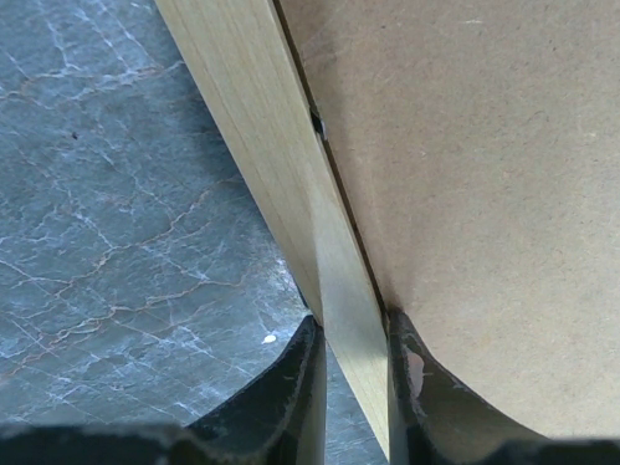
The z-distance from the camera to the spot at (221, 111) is 103 mm.
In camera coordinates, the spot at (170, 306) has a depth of 147 mm.
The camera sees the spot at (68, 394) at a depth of 171 mm.
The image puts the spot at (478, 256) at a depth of 141 mm.
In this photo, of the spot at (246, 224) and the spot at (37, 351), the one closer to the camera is the spot at (246, 224).
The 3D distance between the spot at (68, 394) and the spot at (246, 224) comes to 90 mm.
